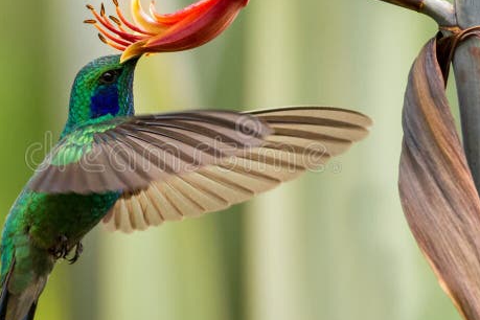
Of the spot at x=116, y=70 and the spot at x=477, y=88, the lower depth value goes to the spot at x=477, y=88.
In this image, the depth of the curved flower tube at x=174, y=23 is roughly 9.1 inches.
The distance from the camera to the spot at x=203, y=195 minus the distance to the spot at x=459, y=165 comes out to 2.7 inches.
